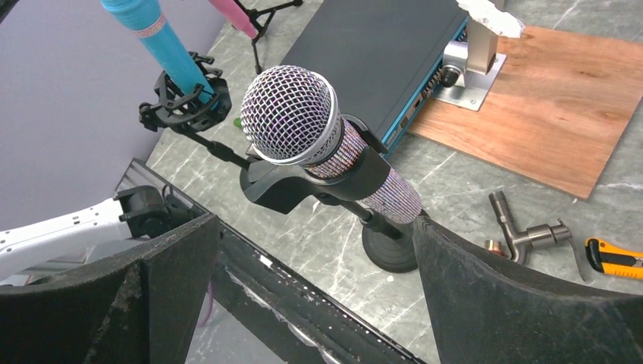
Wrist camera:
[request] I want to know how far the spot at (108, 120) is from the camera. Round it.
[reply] around 0.77m
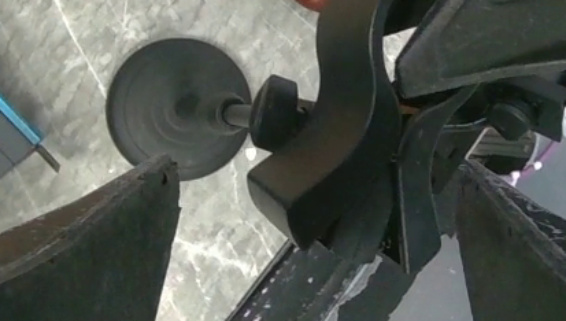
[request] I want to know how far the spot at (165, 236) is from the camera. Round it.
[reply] around 0.14m
